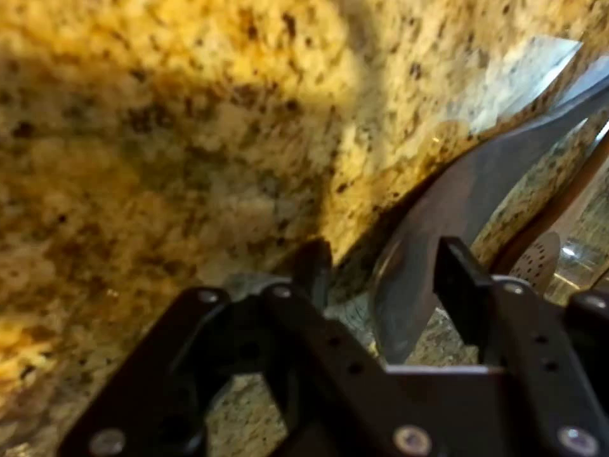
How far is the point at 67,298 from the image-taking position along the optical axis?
11.4 cm

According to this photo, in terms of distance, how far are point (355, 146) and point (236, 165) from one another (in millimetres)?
46

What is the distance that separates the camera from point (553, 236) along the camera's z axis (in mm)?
284

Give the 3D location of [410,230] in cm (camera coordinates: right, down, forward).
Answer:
(4.2, 0.1, 18.6)

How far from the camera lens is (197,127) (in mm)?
114

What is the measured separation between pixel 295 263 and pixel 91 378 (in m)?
0.07

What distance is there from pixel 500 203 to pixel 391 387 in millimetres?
198

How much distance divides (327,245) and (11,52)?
0.356 feet

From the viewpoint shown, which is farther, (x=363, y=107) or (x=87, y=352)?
(x=363, y=107)

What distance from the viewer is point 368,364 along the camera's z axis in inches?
3.47

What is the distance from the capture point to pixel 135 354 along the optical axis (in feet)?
0.32

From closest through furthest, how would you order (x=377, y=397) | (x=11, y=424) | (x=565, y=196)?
(x=377, y=397) → (x=11, y=424) → (x=565, y=196)

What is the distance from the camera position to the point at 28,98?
88 mm

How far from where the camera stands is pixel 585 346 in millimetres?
95

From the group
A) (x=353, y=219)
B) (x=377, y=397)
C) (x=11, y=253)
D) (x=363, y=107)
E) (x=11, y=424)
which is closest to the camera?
(x=377, y=397)

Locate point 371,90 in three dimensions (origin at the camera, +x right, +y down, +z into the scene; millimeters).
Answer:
(21, -43, 146)

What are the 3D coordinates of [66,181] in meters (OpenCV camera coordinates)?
(-0.052, -0.010, 0.100)

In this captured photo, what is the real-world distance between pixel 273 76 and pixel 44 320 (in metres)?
0.08

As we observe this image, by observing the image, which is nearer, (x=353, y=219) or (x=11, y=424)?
(x=11, y=424)

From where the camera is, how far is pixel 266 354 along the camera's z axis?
9.3 centimetres

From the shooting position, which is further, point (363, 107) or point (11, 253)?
point (363, 107)

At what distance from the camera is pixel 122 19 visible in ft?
0.30

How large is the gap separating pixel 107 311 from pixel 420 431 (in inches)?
3.47
